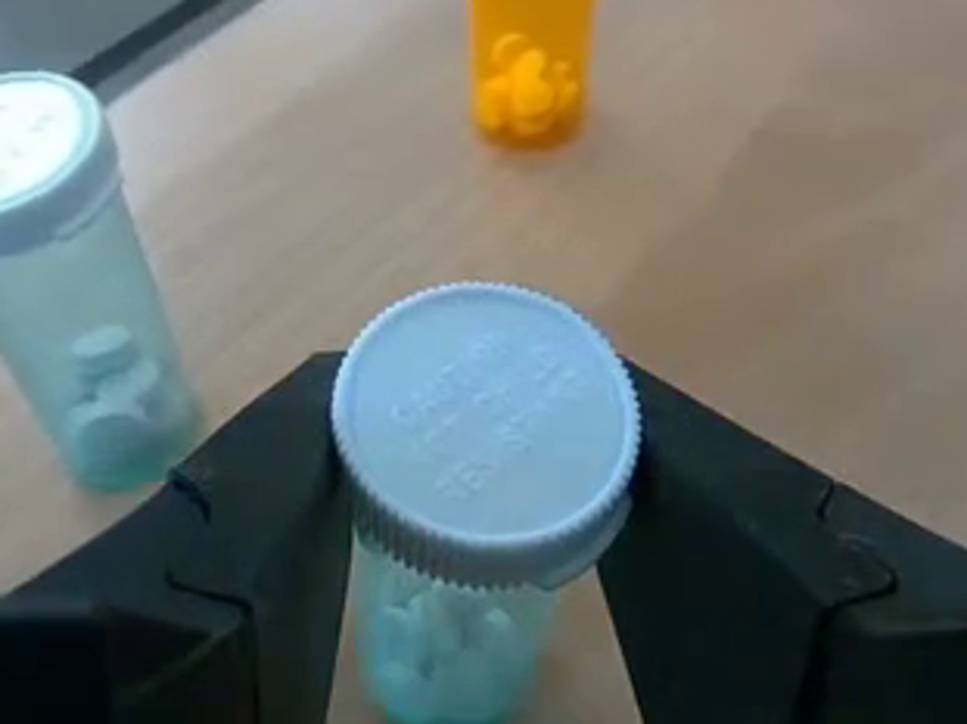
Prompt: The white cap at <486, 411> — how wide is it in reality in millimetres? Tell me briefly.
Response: The white cap at <486, 411> measures 26 millimeters across.

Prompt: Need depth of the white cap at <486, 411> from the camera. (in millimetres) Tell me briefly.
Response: From where the picture was taken, the white cap at <486, 411> is about 87 millimeters away.

